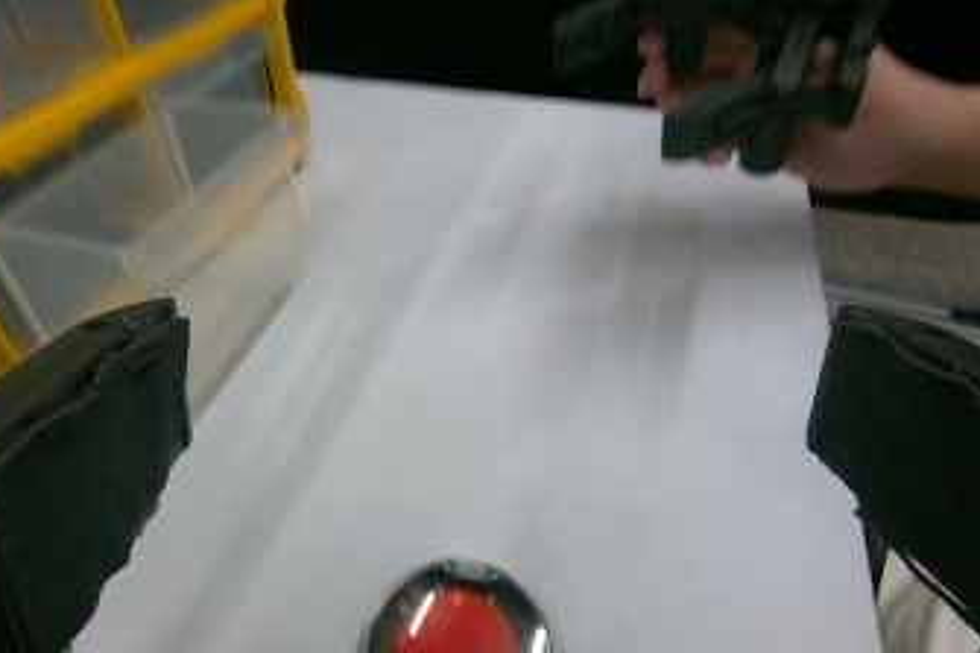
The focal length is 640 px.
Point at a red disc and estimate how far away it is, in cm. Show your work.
Position in the image: (457, 622)
Opposite edges: (408, 620), (507, 620)
Size in the image = 507 - 408 = 99 px
Actual size ≈ 3.3 cm
Distance = focal length × actual size / size in the image = 640 × 3.3 / 99 = 21.3 cm
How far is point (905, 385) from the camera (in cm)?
7.7
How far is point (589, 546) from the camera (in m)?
0.239
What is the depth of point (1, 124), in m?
0.256
